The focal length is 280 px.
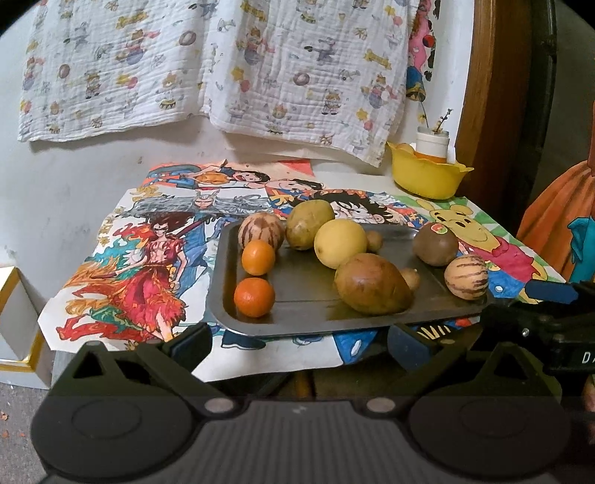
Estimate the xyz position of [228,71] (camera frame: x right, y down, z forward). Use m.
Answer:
(-0.137, -0.354, 0.424)

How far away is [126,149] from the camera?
50.3 centimetres

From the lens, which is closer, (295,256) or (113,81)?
(295,256)

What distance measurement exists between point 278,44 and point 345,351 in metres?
0.582

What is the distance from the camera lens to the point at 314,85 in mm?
524

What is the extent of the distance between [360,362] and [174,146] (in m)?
0.578

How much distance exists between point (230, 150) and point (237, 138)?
0.140 feet

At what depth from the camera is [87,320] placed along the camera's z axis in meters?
0.168

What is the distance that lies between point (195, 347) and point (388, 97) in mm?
660

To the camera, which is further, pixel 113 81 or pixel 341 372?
pixel 113 81

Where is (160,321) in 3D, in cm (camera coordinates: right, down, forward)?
(-12.1, 5.5, 21.2)

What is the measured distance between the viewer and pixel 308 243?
316 mm

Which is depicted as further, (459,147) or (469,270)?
(459,147)

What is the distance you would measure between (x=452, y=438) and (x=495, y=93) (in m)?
0.803

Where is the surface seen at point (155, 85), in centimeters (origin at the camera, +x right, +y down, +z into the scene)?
(-29.9, -35.4, 42.9)

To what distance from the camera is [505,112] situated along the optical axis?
522mm

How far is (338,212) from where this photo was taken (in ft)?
1.474

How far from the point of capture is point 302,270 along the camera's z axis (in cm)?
29.7

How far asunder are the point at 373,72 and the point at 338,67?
8.2 cm

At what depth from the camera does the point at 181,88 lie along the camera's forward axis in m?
0.445

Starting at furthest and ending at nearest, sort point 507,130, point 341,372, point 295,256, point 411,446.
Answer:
point 507,130, point 295,256, point 341,372, point 411,446

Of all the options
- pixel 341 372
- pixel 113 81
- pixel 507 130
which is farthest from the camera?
pixel 507 130

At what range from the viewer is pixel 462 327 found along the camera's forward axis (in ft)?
0.784
